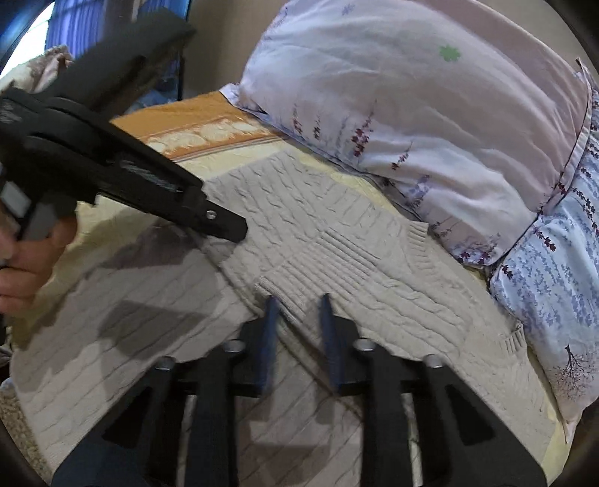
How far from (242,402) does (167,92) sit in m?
0.85

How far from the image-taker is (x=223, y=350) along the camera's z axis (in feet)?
0.25

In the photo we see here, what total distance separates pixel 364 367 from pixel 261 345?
0.04m

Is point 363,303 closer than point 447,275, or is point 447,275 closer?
point 363,303

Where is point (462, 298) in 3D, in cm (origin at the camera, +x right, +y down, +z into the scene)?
(16.5, 5.5, 18.7)

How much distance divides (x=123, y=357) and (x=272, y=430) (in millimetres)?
95

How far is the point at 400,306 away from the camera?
0.14m

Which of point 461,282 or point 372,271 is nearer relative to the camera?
point 372,271

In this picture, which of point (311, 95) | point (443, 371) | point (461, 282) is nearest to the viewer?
point (443, 371)

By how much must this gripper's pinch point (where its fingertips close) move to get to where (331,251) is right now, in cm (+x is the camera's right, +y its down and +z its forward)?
(2.3, -3.1, 3.9)

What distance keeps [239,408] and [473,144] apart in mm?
303

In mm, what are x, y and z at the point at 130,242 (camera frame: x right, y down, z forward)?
(-132, 0, 144)

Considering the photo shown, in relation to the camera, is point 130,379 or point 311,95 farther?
point 311,95

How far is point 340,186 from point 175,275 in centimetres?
18.4

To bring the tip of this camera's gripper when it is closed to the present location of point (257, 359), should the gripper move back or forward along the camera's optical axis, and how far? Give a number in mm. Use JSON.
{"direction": "back", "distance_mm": 52}

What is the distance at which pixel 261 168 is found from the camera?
20.9 cm

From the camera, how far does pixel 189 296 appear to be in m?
0.13

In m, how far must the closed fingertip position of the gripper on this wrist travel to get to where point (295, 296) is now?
0.008

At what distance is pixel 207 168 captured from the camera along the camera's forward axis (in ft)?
0.76

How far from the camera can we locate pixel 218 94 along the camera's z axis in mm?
404

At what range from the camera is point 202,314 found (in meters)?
0.13

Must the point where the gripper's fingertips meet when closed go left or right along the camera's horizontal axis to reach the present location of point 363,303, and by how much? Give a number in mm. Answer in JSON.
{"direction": "right", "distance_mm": 38}

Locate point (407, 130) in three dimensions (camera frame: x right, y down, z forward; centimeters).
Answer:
(11.9, -12.5, 21.3)

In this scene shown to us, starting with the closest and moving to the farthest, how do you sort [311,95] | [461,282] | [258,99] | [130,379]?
[130,379] → [461,282] → [311,95] → [258,99]

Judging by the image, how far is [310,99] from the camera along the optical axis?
0.25 m

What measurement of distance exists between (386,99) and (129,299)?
295 mm

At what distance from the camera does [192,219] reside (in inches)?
4.66
